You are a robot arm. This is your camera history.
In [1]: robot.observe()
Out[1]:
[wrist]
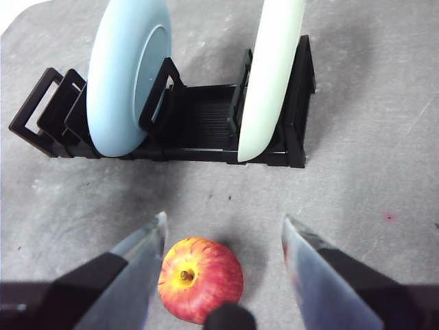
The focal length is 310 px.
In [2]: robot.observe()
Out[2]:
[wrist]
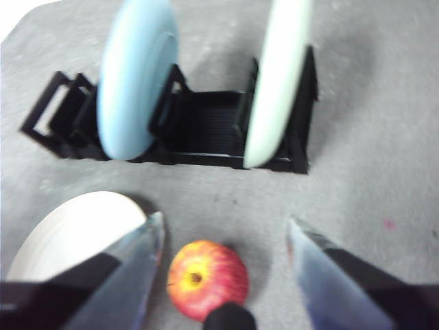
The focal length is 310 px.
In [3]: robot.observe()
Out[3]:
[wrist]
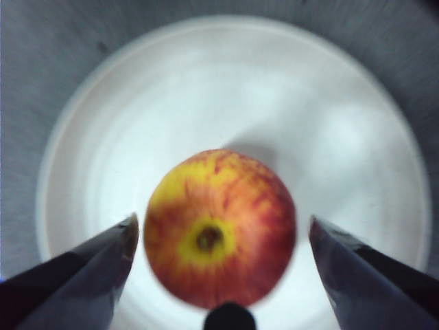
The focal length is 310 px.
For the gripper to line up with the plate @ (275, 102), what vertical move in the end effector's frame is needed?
Up by 4 cm

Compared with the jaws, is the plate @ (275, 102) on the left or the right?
Right

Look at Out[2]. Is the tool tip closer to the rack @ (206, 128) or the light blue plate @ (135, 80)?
The light blue plate

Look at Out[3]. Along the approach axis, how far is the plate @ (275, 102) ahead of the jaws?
6 cm

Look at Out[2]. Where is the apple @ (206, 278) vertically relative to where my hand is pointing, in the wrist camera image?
Down by 11 cm

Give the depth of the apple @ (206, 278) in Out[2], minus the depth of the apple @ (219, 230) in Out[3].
14 cm

